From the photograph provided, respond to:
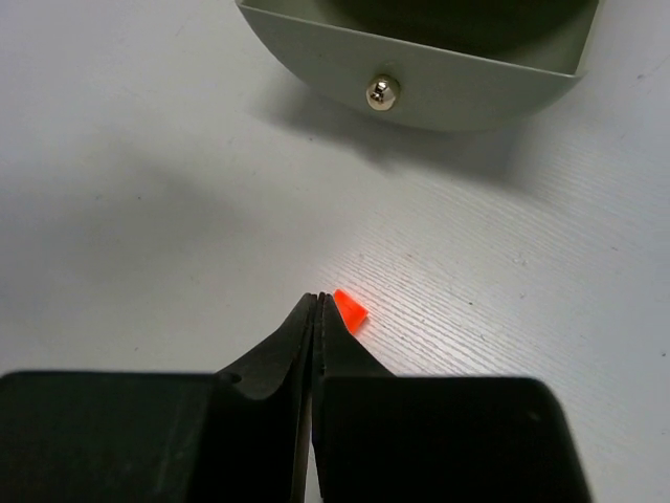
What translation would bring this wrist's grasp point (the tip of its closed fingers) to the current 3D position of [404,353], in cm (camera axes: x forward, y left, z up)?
(10.9, -5.0, -4.4)

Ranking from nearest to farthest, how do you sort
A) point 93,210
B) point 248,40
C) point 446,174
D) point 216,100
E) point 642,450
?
1. point 642,450
2. point 446,174
3. point 93,210
4. point 216,100
5. point 248,40

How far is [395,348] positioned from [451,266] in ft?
0.219

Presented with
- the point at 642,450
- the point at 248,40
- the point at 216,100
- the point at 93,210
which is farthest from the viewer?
the point at 248,40

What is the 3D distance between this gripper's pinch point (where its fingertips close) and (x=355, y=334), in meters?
0.125

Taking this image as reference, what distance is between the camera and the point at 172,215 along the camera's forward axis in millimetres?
328

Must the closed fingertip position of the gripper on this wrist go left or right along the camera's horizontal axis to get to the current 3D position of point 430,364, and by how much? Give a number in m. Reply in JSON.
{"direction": "right", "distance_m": 0.065}

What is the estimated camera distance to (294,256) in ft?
0.974

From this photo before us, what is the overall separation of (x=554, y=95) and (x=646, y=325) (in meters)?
0.146

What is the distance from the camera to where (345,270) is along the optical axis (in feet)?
0.940

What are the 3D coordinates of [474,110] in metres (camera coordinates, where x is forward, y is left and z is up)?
(0.257, -0.088, 0.093)

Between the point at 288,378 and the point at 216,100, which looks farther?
the point at 216,100

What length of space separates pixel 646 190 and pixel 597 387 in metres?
0.140

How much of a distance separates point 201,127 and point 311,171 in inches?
4.56

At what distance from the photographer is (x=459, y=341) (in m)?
0.256

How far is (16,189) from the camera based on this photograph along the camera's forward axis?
36.7 centimetres

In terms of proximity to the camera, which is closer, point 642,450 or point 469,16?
point 642,450

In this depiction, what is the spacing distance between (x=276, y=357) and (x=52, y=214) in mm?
354

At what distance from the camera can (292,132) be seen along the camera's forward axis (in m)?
0.341

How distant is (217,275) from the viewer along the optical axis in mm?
301

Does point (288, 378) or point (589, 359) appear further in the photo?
point (589, 359)

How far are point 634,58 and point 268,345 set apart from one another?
0.376 m

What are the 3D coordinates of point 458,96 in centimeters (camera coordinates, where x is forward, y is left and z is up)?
(25.2, -7.6, 9.9)

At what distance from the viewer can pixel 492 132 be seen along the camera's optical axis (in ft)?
1.017

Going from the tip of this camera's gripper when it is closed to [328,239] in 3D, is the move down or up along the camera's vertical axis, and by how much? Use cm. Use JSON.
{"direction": "up", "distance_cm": 3.0}

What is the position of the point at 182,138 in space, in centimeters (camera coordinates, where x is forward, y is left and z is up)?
(35.8, 13.4, 10.4)

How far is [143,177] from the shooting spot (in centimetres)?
34.8
